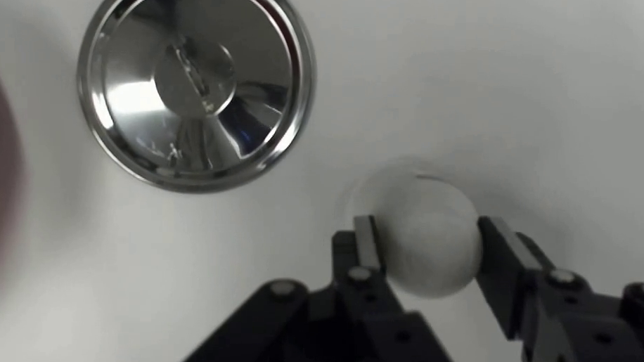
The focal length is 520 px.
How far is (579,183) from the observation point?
22.1 cm

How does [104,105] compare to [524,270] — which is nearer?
[524,270]

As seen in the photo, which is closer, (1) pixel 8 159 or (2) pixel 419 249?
(2) pixel 419 249

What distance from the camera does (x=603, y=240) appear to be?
22.1 centimetres

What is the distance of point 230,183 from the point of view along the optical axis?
0.729ft

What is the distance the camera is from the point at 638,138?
0.720ft

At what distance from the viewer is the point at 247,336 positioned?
0.103 metres

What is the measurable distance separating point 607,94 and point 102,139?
217 millimetres

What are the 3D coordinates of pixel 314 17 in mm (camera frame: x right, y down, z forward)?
(-3, -70, 222)

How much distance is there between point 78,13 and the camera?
0.225 m

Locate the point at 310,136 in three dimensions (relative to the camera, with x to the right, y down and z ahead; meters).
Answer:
(-0.005, -0.019, 0.224)

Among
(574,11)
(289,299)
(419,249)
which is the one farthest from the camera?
(574,11)

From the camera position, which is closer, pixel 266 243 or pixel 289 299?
pixel 289 299

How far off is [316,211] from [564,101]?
117 mm

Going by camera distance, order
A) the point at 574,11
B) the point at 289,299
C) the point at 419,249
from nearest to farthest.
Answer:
the point at 289,299
the point at 419,249
the point at 574,11

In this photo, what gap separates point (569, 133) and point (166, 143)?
17.3cm

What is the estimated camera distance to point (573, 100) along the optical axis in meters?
0.220

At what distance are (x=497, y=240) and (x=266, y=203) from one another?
104 mm

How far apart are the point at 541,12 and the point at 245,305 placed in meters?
0.182

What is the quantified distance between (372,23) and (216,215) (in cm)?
10.7

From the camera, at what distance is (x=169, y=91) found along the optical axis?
0.222m

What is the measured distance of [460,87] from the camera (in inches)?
8.71

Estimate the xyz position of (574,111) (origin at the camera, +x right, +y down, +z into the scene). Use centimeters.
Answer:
(10.8, -3.0, 22.0)
